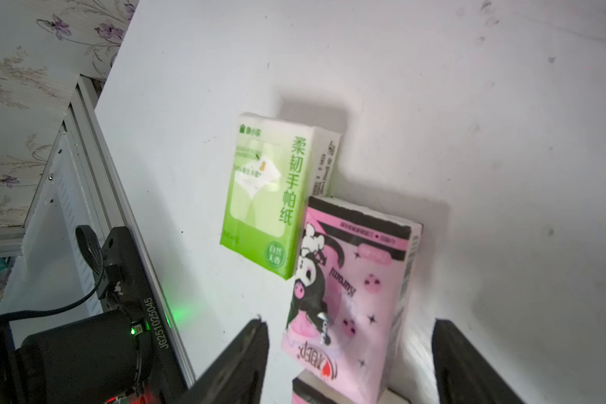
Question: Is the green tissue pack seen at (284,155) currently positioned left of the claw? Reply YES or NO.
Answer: YES.

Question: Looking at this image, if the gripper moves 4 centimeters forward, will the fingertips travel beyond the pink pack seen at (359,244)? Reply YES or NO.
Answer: YES.

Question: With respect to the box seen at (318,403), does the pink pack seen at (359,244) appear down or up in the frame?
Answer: Up.

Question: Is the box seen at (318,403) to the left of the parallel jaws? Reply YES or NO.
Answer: YES.

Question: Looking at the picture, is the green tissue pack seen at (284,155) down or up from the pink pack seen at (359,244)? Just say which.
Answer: Up.

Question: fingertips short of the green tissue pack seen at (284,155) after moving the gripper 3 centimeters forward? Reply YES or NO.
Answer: YES.

